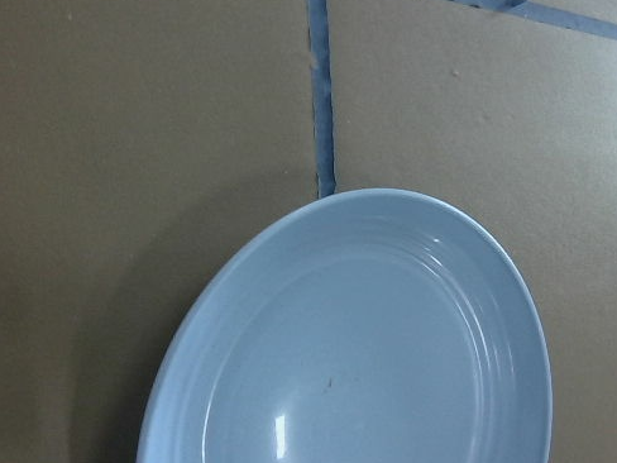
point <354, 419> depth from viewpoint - 252 mm.
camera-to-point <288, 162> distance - 245 mm.
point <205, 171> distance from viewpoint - 226 mm.
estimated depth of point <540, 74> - 331 mm.
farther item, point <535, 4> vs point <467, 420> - Point <535, 4>.
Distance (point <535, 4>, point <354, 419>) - 250 mm.
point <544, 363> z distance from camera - 288 mm.
